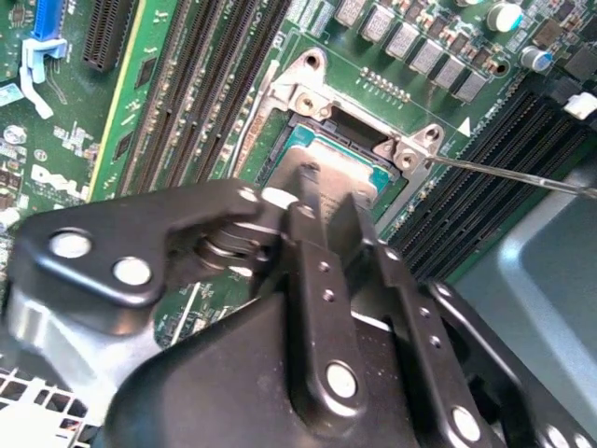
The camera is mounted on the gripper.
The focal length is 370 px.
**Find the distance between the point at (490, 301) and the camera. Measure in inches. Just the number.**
6.7

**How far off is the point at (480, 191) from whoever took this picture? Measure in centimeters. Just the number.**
16.1

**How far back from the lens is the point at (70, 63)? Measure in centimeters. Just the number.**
13.5

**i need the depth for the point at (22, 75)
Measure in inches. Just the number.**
4.8

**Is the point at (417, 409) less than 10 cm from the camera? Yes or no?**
yes

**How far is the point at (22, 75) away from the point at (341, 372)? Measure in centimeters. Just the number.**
13.8

